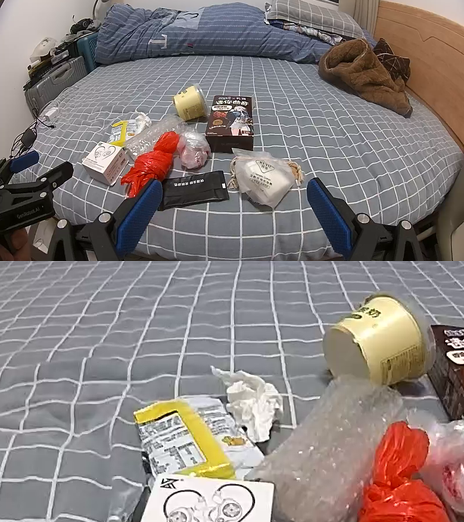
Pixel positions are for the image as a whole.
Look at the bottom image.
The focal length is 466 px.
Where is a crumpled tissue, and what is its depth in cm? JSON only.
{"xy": [251, 399], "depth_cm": 36.2}
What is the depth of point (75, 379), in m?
0.43
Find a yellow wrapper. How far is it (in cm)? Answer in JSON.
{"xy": [183, 437], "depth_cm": 33.8}
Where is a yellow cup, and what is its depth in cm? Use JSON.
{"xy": [380, 350], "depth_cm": 36.1}
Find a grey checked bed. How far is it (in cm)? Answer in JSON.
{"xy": [28, 376], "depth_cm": 43.6}
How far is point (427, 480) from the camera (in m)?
0.30
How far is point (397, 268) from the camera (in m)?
0.70
